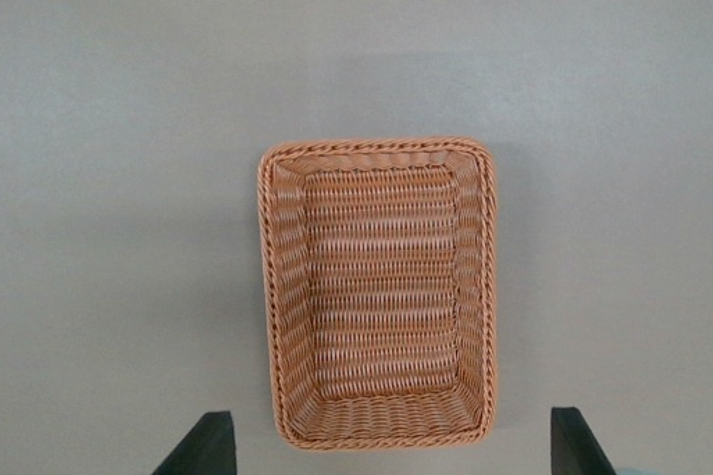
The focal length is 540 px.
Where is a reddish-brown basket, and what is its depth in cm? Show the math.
Location: (377, 227)
Endpoints: (375, 141), (385, 446)
Span in the image = √((385 − 375)² + (446 − 141)²) = 305 px
True span ≈ 33.7 cm
Depth = focal length × true span / span in the image = 540 × 33.7 / 305 = 59.7 cm
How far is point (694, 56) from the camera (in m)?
0.59
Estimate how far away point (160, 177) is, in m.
0.61
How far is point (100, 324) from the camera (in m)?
0.63
